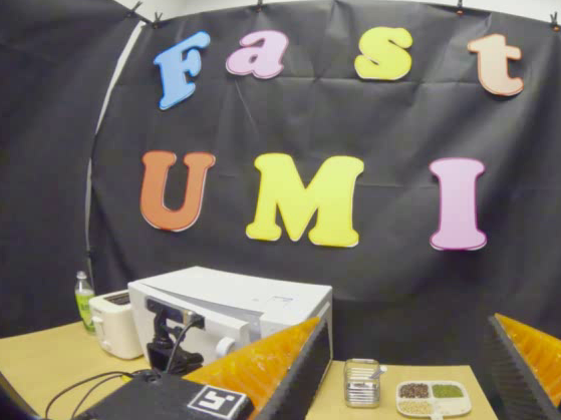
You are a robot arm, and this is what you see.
Input: How far away does the point at (211, 2) sit from the point where this was shot? (Unit: inches)
Output: 49.3
Input: How far is the point at (408, 329) from me, looking through this camera? (Unit: inches)
Output: 34.9
Input: What's the depth to the point at (374, 339)? (Unit: inches)
Output: 36.1
